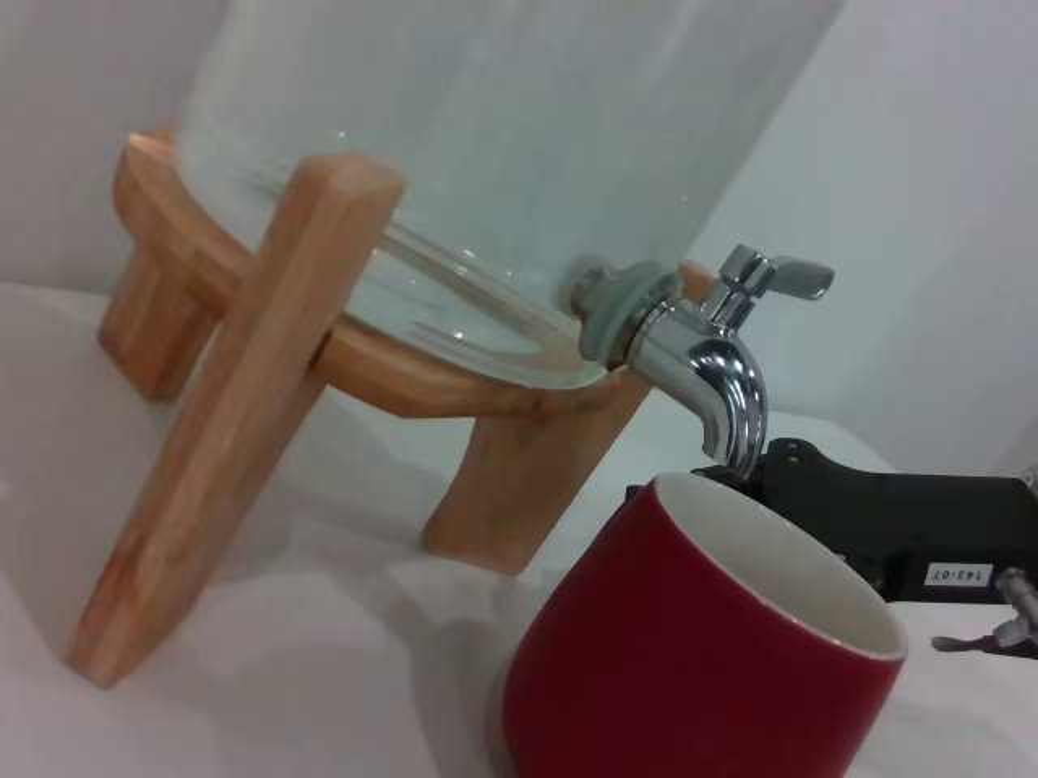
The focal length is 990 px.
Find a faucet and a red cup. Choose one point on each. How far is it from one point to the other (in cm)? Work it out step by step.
Faucet: pixel (678, 344), depth ≈ 25.1 cm
Red cup: pixel (707, 647), depth ≈ 21.6 cm
Offset in the image plane ≈ 6.8 cm
Depth offset = 25.1 − 21.6 = 3.5 cm
Distance = √(offset in the image plane² + depth offset²) = √(6.8² + 3.5²) = 7.6 cm
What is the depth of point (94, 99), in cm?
35.7
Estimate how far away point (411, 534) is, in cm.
36.7
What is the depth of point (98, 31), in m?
0.344
